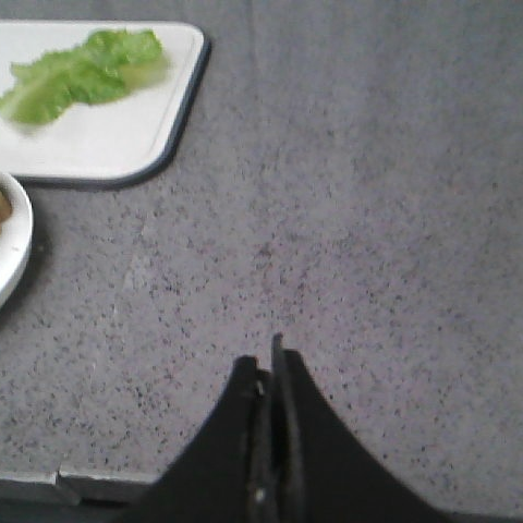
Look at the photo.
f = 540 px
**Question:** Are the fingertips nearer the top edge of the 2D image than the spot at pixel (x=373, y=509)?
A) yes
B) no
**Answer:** A

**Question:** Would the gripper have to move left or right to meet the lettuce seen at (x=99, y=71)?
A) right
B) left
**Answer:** B

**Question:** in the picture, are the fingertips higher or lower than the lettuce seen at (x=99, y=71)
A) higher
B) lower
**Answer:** B

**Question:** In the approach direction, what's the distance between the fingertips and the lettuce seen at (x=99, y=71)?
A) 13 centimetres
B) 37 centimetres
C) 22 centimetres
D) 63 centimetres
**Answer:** B

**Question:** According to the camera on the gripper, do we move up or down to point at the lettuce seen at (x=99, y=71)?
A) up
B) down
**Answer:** A

